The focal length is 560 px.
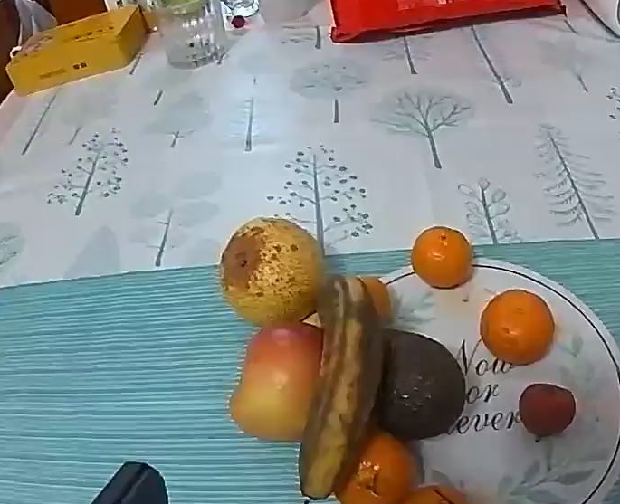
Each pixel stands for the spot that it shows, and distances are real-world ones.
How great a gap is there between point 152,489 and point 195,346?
268 mm

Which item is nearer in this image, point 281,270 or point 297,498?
point 297,498

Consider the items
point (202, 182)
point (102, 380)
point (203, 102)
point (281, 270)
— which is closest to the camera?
point (281, 270)

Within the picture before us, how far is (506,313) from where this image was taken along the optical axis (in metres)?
0.312

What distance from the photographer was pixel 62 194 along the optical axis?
1.675 feet

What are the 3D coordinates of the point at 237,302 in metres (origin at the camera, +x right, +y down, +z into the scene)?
(-0.046, 0.031, 0.347)

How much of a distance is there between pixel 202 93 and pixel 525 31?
1.259ft

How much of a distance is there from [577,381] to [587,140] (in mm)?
251

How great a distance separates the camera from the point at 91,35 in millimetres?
657

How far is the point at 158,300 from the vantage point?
400 millimetres

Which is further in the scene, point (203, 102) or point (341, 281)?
point (203, 102)

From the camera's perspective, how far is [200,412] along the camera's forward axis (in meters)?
0.337

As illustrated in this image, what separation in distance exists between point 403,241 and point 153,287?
0.190 meters

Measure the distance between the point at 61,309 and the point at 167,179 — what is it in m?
0.152

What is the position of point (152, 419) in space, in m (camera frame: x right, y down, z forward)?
(-0.104, 0.104, 0.338)

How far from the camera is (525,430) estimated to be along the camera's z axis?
0.295 m

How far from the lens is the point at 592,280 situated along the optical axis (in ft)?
1.168

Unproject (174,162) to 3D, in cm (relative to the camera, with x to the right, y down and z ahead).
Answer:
(-12.9, -8.5, 51.0)

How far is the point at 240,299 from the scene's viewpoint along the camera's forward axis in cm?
34.4

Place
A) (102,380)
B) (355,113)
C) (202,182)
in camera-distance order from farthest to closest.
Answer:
1. (355,113)
2. (202,182)
3. (102,380)

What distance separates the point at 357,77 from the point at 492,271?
0.284 metres

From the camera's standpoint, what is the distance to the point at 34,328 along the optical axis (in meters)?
0.404
